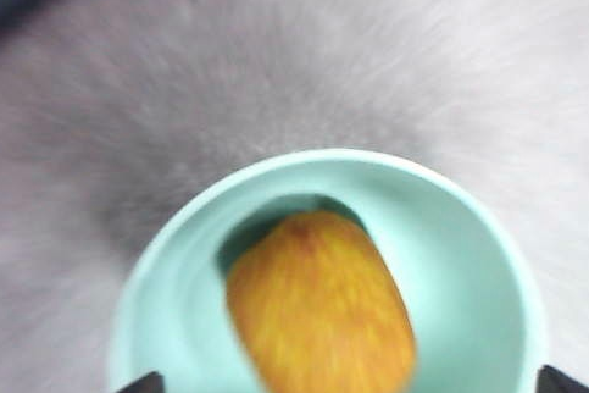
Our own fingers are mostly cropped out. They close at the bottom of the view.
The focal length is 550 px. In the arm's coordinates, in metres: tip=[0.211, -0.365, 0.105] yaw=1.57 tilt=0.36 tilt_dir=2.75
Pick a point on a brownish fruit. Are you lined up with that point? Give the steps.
Brownish fruit: at (315, 305)
Going straight down, the gripper lands at: (335, 345)
Gap right in the picture ~ -0.006 m
Gap up in the picture ~ 0.012 m
Picture right, in the arm's axes = (cos(yaw), sin(yaw)) = (cos(1.57), sin(1.57)) = (0.001, 1.000)
Picture up, in the arm's axes = (-sin(yaw), cos(yaw)) = (-1.000, 0.001)
Move = gap right * picture right + gap up * picture up = -0.006 * (0.001, 1.000) + 0.012 * (-1.000, 0.001) = (-0.012, -0.006) m
Goal = tip + move = (0.211, -0.365) + (-0.012, -0.006) = (0.199, -0.371) m
Distance to move = sqrt((-0.012)**2 + (-0.006)**2) = 0.013 m
Lined up (within 0.02 m)? 0.013 < 0.02, so yes
